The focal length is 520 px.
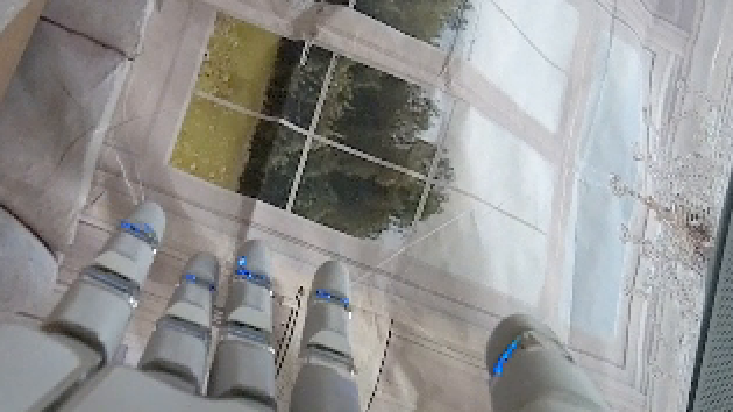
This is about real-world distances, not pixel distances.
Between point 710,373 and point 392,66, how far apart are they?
133.3cm

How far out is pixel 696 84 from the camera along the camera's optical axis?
831mm

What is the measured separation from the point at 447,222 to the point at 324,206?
13.1cm

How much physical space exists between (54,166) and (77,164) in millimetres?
22

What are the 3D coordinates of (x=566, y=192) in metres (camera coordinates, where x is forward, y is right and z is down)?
(0.665, 0.226, -0.010)

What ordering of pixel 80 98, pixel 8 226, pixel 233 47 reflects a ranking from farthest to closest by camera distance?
pixel 233 47
pixel 80 98
pixel 8 226

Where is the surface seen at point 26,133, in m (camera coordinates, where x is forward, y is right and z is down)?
(0.456, -0.323, -0.065)

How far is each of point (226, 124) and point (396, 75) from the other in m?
0.18

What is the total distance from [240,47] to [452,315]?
0.34 meters

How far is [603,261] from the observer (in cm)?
67.4

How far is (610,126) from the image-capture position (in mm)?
724

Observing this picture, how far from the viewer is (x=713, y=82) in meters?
0.84

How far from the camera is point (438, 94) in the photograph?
1.897 ft

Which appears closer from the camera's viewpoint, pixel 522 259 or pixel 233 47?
pixel 233 47

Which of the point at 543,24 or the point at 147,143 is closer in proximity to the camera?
the point at 147,143

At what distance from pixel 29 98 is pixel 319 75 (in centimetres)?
28.5

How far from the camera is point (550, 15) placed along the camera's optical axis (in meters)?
0.70

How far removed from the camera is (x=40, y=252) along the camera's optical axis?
0.45 m

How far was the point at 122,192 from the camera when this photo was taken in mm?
482

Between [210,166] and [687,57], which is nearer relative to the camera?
[210,166]

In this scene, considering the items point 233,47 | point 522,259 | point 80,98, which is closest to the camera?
point 80,98

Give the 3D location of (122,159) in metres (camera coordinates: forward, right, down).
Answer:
(0.484, -0.241, -0.043)

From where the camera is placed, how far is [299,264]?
52.6 centimetres
